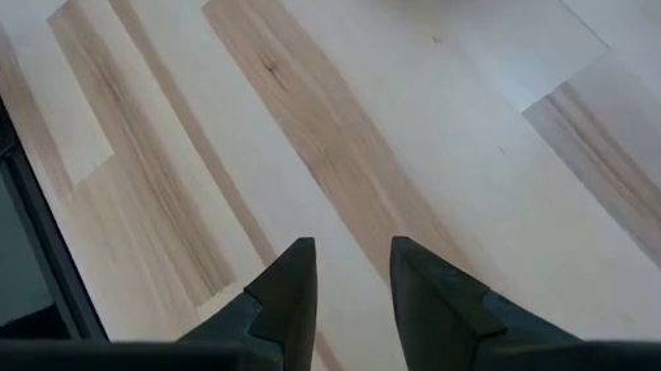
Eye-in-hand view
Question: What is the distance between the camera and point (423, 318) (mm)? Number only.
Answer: 80

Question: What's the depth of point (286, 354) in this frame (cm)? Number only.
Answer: 6.4

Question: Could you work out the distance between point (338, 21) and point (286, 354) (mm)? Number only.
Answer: 182

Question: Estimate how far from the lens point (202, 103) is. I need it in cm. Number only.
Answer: 22.4

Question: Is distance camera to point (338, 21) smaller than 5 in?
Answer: No.

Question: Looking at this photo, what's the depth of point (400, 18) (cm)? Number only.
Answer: 20.3

